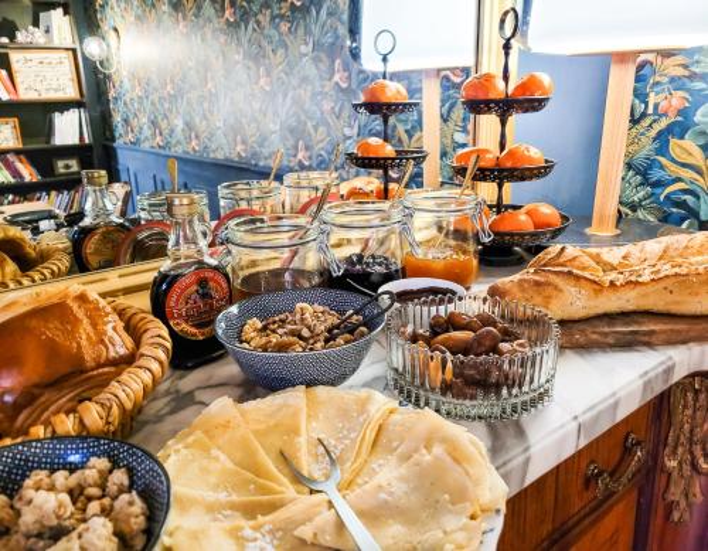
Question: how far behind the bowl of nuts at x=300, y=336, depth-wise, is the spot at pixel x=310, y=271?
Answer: approx. 5.1 inches

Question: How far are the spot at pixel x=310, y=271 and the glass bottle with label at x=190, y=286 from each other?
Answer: approx. 5.6 inches

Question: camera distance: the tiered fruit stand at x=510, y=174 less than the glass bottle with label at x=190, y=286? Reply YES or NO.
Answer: NO

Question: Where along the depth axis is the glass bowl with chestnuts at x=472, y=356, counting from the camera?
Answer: approx. 28.8 inches

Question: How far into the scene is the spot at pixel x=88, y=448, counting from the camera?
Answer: approx. 23.1 inches

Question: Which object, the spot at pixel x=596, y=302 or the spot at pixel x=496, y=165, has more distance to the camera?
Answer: the spot at pixel x=496, y=165

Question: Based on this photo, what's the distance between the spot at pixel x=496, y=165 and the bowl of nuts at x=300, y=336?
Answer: approx. 17.4 inches

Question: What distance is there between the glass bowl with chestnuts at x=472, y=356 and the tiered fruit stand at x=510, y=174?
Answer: approx. 16.2 inches

